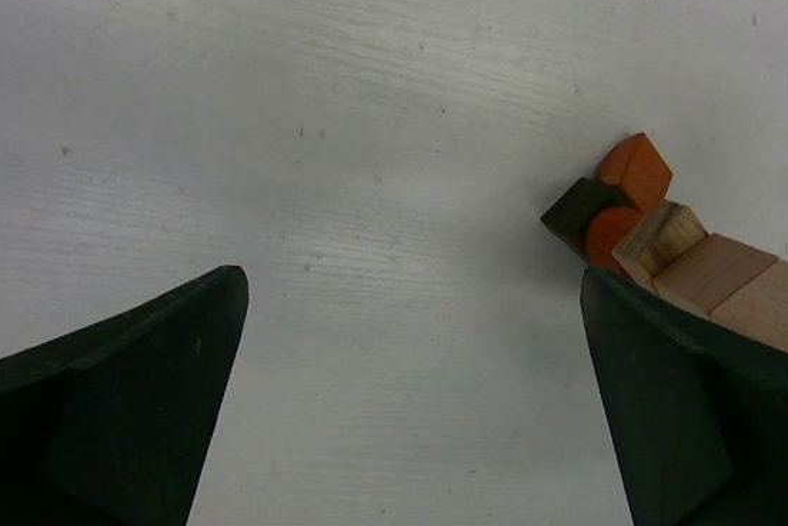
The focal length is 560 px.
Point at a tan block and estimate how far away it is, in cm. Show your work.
Location: (668, 230)
Edge pixels: (639, 222), (676, 258)
Size in pixels = √((676 − 639)² + (258 − 222)²) = 52 px
Actual size ≈ 1.8 cm
Distance from the camera = focal length × actual size / size in pixels = 560 × 1.8 / 52 = 19.4 cm
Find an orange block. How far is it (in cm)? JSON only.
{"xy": [634, 166], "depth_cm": 25.4}
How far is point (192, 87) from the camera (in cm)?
21.2
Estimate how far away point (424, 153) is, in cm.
24.4
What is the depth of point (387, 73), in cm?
23.1
